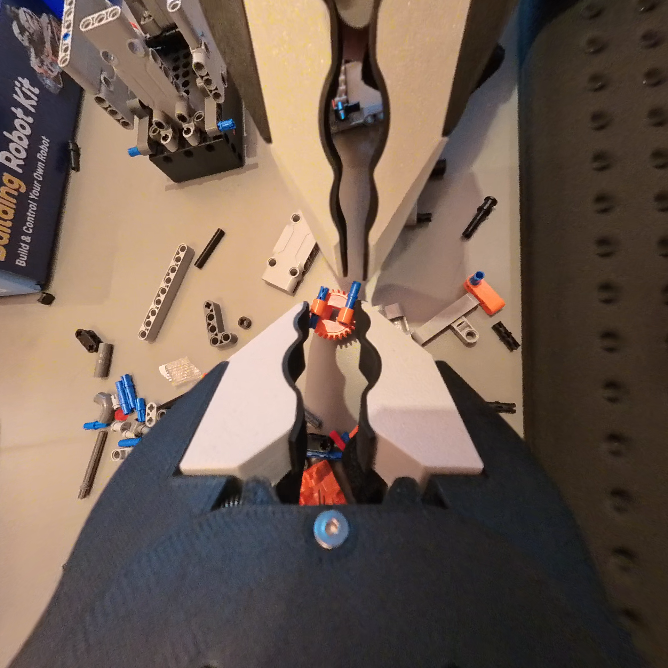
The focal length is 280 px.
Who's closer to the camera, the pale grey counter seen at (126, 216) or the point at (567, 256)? The point at (567, 256)
